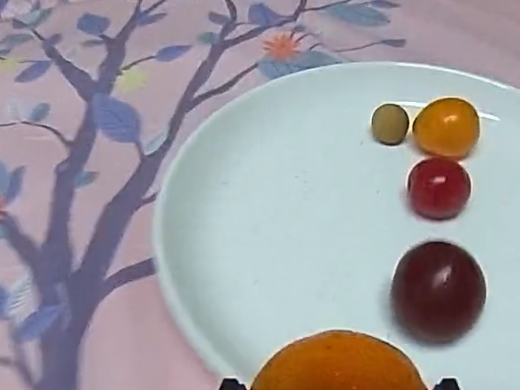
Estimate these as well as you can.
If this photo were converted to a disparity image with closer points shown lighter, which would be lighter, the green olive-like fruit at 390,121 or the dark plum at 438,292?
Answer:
The dark plum.
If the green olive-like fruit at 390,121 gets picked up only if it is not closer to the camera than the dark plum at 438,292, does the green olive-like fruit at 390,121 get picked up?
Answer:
Yes.
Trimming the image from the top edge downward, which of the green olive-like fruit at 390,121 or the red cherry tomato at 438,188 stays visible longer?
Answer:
The red cherry tomato.
